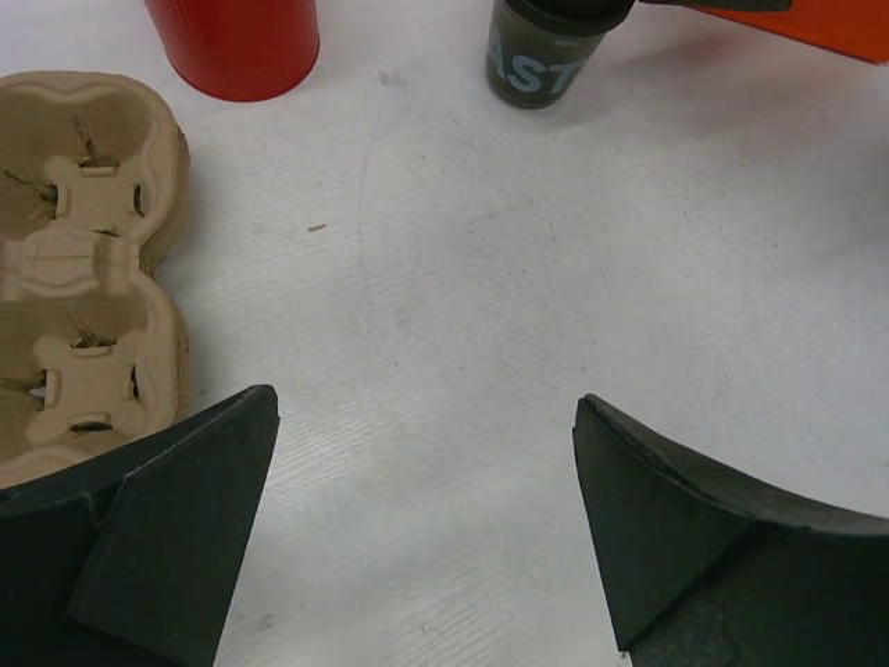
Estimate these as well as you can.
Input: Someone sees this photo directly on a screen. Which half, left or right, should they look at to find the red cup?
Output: Left.
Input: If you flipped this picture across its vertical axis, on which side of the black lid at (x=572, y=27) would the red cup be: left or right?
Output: Right.
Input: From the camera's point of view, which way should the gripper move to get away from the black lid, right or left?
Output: Left.
